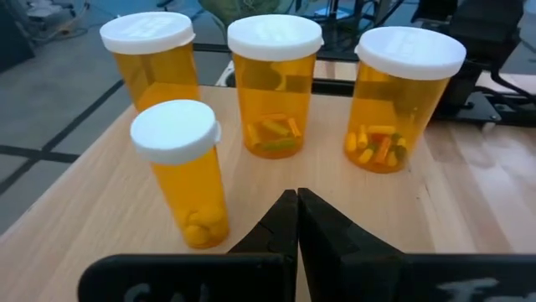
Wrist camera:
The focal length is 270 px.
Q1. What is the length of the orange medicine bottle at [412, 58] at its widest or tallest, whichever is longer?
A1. 7 cm

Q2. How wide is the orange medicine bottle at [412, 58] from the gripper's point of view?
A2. 4 cm

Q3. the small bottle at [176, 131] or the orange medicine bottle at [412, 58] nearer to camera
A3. The small bottle

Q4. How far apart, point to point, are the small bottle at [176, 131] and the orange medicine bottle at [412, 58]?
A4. 10 cm

